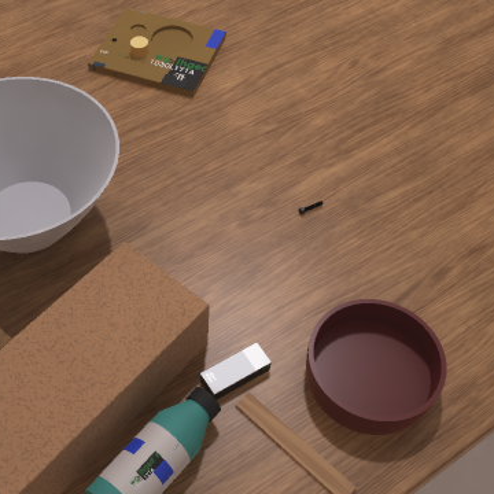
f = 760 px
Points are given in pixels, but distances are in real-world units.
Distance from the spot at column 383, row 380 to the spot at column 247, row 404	12.9 centimetres
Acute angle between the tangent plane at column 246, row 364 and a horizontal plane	0°
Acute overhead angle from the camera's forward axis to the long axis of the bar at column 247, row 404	52°
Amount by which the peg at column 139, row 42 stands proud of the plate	1.6 centimetres
